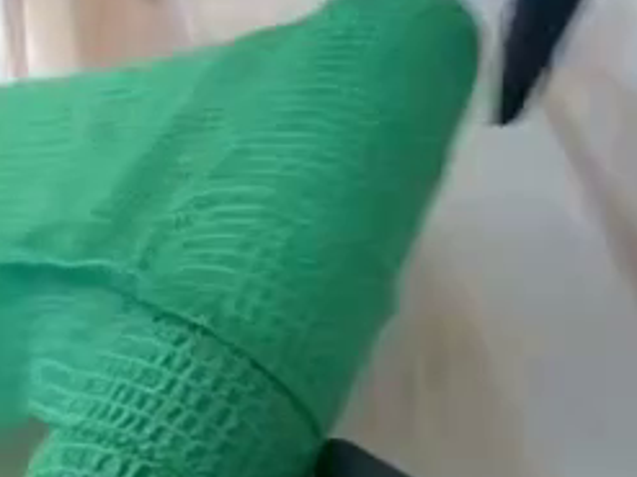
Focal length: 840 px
Prompt: Guess how far point column 599, row 248 is from the lens.
Response: 20.3 centimetres

Prompt: Guess how far point column 352, row 194 is from the lens.
Response: 11.9 centimetres

Prompt: Guess how far point column 215, row 362 is from the lens.
Response: 9.8 centimetres

Prompt: Guess how far point column 511, row 470 is from the lens.
Response: 16.0 centimetres

Prompt: Guess how far point column 480, row 223 is from the lens.
Response: 20.4 centimetres

Prompt: Guess how far point column 331, row 228 is from the lens.
Response: 11.5 centimetres

Prompt: Checking: how far is point column 509, row 465 from my camera right now?
Response: 16.1 centimetres

